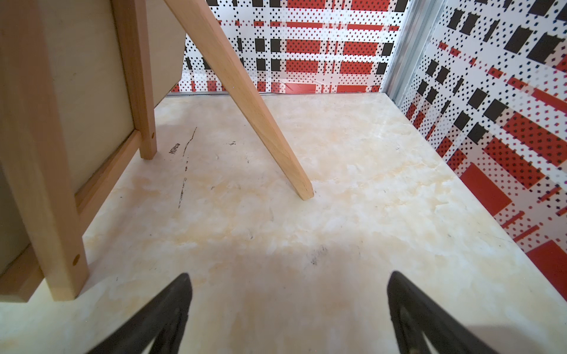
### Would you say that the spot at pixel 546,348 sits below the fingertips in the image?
Yes

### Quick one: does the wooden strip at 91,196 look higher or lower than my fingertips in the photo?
Higher

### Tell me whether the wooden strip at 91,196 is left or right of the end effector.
Left

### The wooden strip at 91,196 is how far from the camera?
~156 mm

